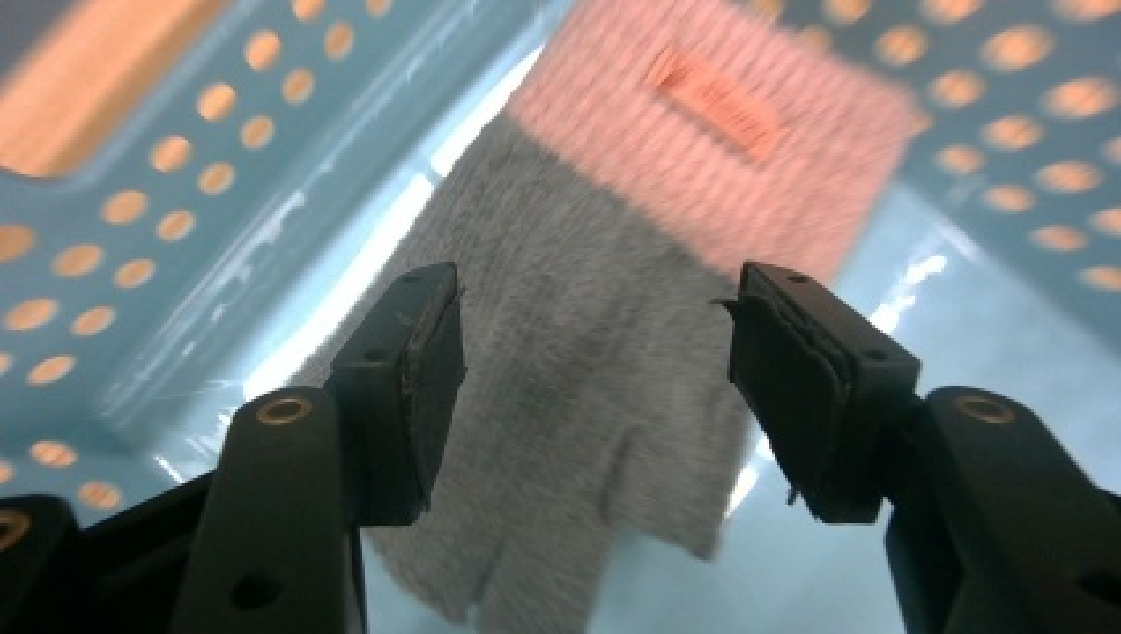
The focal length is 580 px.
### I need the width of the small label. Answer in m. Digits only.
0.013

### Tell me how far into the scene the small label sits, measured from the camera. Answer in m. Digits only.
0.154

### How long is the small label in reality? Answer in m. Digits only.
0.039

